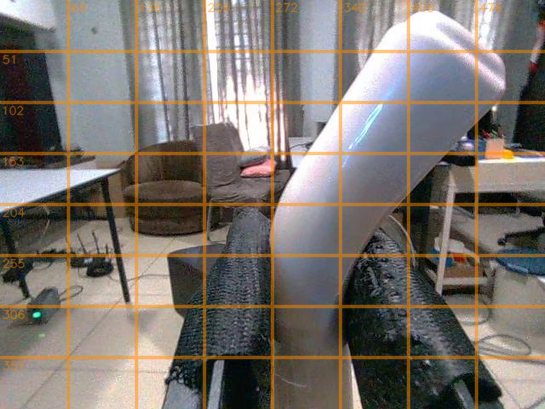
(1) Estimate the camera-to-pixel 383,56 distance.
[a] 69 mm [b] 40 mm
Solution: a
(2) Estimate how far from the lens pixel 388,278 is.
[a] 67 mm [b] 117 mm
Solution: a
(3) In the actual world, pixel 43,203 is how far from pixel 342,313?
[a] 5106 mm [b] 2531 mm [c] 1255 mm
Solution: c
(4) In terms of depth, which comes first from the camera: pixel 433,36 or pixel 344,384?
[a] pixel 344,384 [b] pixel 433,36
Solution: b
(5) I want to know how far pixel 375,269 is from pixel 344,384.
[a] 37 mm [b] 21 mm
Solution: a
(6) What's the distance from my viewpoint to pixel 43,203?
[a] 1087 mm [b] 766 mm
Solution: a
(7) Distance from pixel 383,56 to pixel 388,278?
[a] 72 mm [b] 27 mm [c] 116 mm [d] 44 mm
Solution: d
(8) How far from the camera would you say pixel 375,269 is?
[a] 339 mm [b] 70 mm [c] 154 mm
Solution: b
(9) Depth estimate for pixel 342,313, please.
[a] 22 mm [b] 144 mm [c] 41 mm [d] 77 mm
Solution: d
